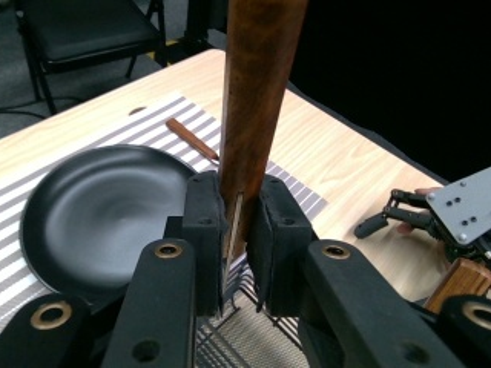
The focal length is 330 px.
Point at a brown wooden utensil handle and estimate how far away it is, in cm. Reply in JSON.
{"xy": [175, 126], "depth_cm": 48.8}
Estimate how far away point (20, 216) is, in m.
0.352
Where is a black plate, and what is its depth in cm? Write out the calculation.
Position in the image: (103, 203)
Endpoints: (46, 282), (150, 148)
Apparent size = sqrt((150 - 46)**2 + (282 - 148)**2) = 170 px
Real size ~ 19.7 cm
Depth = focal length * real size / apparent size = 330 * 19.7 / 170 = 38.2 cm
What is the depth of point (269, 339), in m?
0.325
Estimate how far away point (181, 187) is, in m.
0.409
